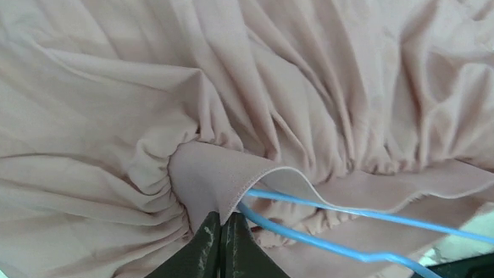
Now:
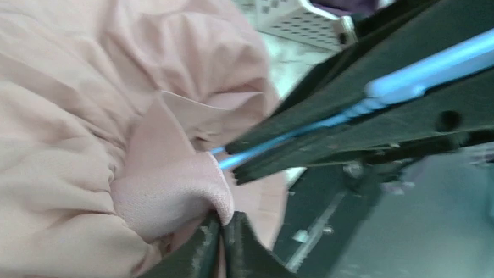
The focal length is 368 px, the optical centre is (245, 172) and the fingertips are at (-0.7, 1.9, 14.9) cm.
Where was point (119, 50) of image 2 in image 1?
[402, 70]
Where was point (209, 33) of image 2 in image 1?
out of view
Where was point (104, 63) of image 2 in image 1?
[392, 79]
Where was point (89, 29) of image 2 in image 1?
[397, 36]
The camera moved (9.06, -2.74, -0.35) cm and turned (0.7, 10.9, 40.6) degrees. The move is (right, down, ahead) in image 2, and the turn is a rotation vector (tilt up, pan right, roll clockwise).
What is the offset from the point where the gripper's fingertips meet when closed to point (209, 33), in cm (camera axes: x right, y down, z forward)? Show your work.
Match in image 1: out of view, so can't triangulate
Estimated depth ≈ 27.1 cm
Right of the camera = (x − centre x) × depth ÷ focal length = (209 − 245) × 27.1 ÷ 368 = -2.7 cm
Down from the camera = (y − centre y) × depth ÷ focal length = (33 − 172) × 27.1 ÷ 368 = -10.2 cm
Offset = (right, down, depth) − fingertips = (-2.7, -10.2, 27.1) − (-0.7, 1.9, 14.9) = (-2.0, -12.1, 12.2) cm
Between the fingers? no
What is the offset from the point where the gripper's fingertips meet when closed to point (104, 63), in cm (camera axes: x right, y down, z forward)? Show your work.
Match in image 1: (392, 79)
Lens distortion: small
With the camera's turn undone = (392, 79) rotated by (-0.7, -10.9, -40.6) degrees = (232, 40)
Parallax in x = 232 − 104 = 128 px
Pixels from centre = 232 − 245 = -13 px
Depth = (focal length × move right − pixels from centre × move ahead) ÷ parallax = (368 × 9.06 − (-13) × (-0.35)) ÷ 128 = (3334.08 − 4.55) ÷ 128 = 3329.53 ÷ 128 = 26.0 cm
Right of the camera = (x − centre x) × depth ÷ focal length = (104 − 245) × 26.0 ÷ 368 = -10.0 cm
Down from the camera = (y − centre y) × depth ÷ focal length = (63 − 172) × 26.0 ÷ 368 = -7.7 cm
Offset = (right, down, depth) − fingertips = (-10.0, -7.7, 26.0) − (-0.7, 1.9, 14.9) = (-9.3, -9.6, 11.1) cm
Between the fingers? no
